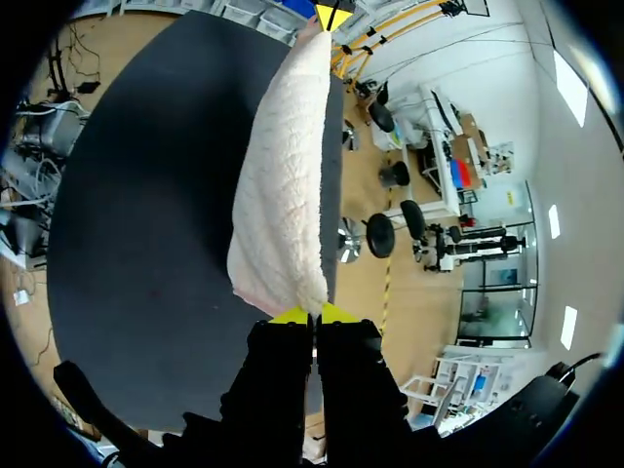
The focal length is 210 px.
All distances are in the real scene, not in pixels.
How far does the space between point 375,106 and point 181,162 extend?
1.445 metres

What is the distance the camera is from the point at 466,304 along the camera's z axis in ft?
10.628

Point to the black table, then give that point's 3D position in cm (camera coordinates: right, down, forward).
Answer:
(145, 195), at (-30.8, -6.7, 27.0)

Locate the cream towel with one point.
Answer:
(283, 185)

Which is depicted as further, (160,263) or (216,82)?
(216,82)

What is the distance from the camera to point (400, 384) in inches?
73.32

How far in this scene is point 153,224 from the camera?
277mm

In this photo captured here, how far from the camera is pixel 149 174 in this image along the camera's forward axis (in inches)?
10.83

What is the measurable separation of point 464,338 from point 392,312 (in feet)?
9.368

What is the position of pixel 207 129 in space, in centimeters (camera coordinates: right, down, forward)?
(-23.2, -21.8, 35.0)

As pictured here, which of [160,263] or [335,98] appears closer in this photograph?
[160,263]

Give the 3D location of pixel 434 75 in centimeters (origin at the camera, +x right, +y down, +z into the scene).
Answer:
(128.4, -171.6, 146.9)

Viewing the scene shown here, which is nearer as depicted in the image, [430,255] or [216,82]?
[216,82]

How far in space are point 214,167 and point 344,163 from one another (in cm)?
140.7

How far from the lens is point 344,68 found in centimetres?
136.2

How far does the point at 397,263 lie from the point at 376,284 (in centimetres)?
38.7

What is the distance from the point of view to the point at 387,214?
1790 mm

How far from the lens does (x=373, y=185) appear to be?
5.990 feet

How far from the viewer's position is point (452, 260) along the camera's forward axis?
2.226 metres
